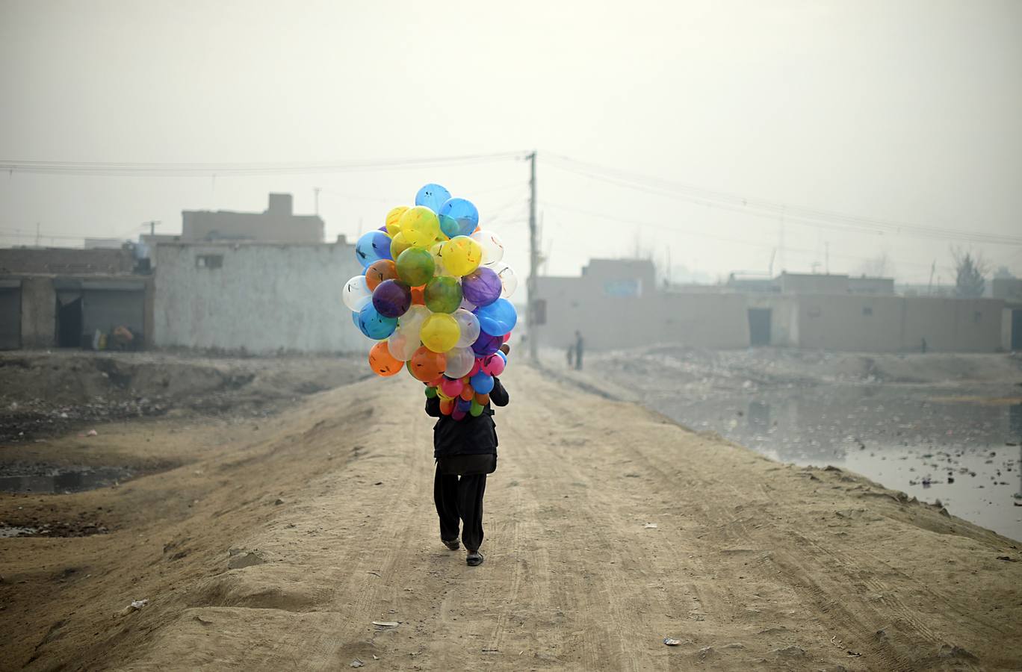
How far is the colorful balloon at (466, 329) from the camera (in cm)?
602.7
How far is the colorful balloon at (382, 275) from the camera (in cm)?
607.4
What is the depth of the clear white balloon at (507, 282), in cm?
652.7
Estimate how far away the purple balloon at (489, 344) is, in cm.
621.9
